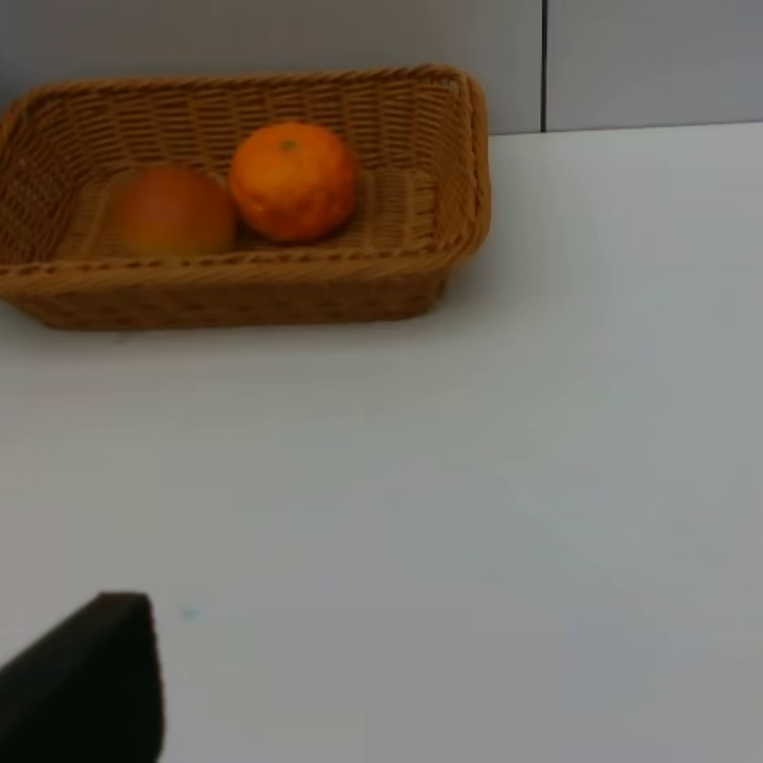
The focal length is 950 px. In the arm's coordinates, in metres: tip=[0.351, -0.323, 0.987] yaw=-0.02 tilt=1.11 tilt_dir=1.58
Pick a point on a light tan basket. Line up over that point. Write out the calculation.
Light tan basket: pixel (53, 294)
Spot straight below the gripper: below the image
Offset right in the image ≈ -0.224 m
Offset up in the image ≈ 0.304 m
Image right, in the arm's axes = (cos(yaw), sin(yaw)) = (cos(-0.02), sin(-0.02)) = (1.000, -0.020)
Image up, in the arm's axes = (-sin(yaw), cos(yaw)) = (0.020, 1.000)
Move = offset right · image right + offset up · image up = -0.224 · (1.000, -0.020) + 0.304 · (0.020, 1.000) = (-0.218, 0.308) m
Goal = tip + move = (0.351, -0.323) + (-0.218, 0.308) = (0.133, -0.015) m
Length of the move = √((-0.218)² + 0.308²) = 0.377 m
Lined up already (within 0.02 m)? 0.377 ≥ 0.02, so no
